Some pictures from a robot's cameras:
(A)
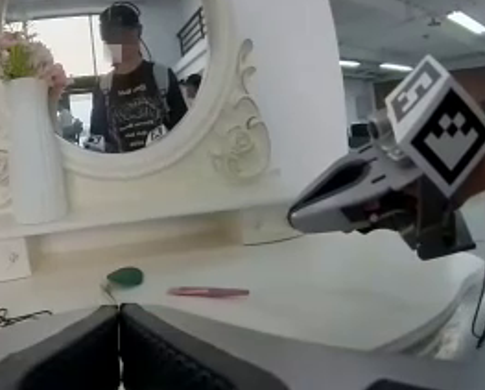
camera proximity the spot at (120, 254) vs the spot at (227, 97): the spot at (120, 254)
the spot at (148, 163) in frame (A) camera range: 527 millimetres
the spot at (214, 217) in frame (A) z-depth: 591 millimetres
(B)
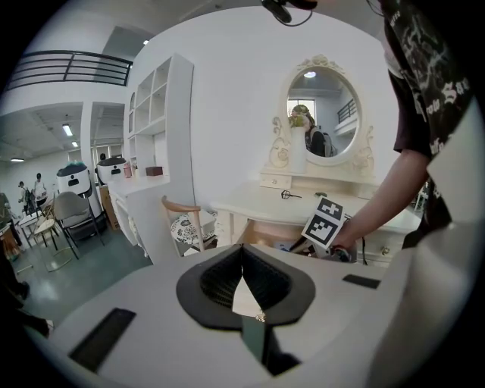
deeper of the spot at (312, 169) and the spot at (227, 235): the spot at (312, 169)
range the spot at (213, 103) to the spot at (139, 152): 1046 millimetres
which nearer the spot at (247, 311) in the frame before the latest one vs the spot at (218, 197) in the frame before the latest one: the spot at (247, 311) in the frame before the latest one
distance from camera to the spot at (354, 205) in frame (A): 265 millimetres
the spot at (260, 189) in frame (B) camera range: 597 millimetres
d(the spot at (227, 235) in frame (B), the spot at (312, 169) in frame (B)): 597 millimetres
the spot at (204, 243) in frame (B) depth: 693 millimetres
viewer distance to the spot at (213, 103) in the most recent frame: 761 millimetres
